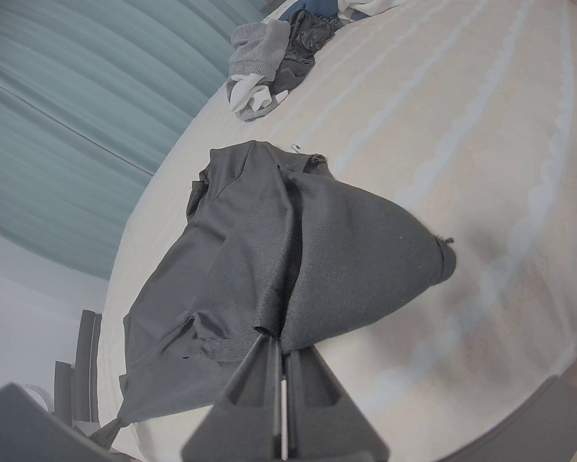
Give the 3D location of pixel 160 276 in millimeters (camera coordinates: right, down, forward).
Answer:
(-230, 82, 308)

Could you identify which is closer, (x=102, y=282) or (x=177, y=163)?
(x=177, y=163)

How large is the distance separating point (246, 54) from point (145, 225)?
725 millimetres

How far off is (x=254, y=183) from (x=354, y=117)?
0.467 ft

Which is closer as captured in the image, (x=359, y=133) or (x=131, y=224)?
(x=359, y=133)

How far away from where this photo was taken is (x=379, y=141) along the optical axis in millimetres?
161

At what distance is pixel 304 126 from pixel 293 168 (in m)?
0.087

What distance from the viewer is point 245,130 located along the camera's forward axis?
0.357 m

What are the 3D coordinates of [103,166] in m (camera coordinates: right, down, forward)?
(-1.485, -0.521, 1.142)

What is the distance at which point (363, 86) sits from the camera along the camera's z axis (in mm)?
203

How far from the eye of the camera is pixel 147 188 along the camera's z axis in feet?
3.764

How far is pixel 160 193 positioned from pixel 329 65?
2.446ft

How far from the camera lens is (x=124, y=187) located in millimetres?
1327

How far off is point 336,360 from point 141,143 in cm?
176.6

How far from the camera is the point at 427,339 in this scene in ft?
0.285

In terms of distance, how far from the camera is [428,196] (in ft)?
0.390

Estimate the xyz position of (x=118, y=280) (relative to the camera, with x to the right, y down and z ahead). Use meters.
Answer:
(-0.825, 0.244, 0.739)

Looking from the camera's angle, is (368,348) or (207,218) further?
(207,218)

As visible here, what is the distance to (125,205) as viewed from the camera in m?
1.426

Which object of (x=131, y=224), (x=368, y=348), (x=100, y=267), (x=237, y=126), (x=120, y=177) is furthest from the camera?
(x=100, y=267)

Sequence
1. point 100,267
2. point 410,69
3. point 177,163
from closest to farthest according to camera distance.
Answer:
point 410,69 → point 177,163 → point 100,267

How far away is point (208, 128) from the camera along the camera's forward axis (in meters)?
0.609

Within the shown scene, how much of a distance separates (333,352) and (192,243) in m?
0.244
